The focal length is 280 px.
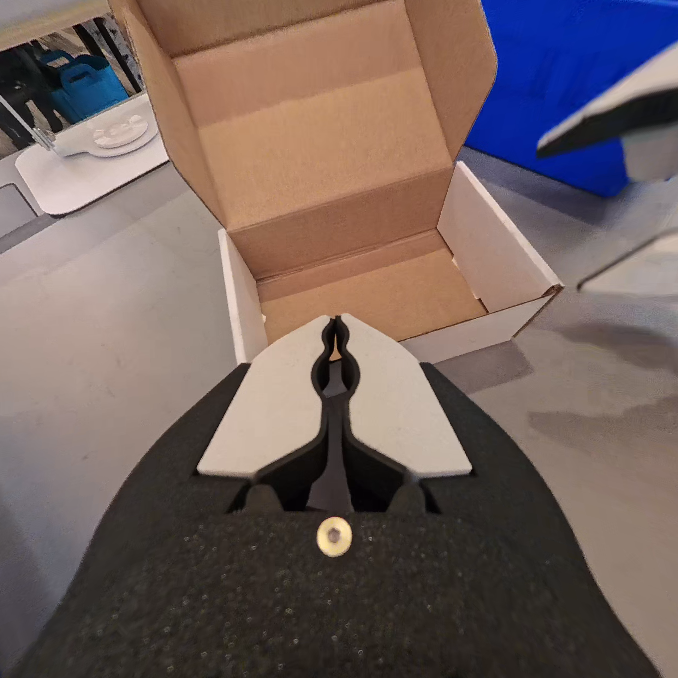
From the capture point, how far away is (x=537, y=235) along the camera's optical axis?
0.21 m

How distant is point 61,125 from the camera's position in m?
1.61

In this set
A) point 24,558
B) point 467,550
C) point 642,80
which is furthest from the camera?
point 24,558

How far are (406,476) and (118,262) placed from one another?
29.0 cm

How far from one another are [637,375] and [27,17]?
44.1 cm

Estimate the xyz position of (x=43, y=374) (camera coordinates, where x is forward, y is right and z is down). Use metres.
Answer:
(0.199, -0.207, 0.025)

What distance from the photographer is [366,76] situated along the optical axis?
0.17 meters

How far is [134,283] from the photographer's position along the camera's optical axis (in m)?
0.23

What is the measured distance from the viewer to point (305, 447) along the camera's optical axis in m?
0.07

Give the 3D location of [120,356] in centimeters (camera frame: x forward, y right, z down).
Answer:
(20.0, -15.3, 1.2)

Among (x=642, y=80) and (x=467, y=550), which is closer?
(x=467, y=550)

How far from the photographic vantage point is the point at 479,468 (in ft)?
0.21

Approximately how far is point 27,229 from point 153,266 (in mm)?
160

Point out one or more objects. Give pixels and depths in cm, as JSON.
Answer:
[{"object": "white mailer box", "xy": [491, 249], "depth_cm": 16.2}, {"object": "round plate", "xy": [121, 133], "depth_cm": 32.3}]

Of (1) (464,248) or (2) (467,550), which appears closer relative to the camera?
(2) (467,550)

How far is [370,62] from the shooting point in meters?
0.17

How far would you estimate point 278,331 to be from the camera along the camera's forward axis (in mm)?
196

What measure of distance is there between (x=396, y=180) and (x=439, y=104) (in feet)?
0.16
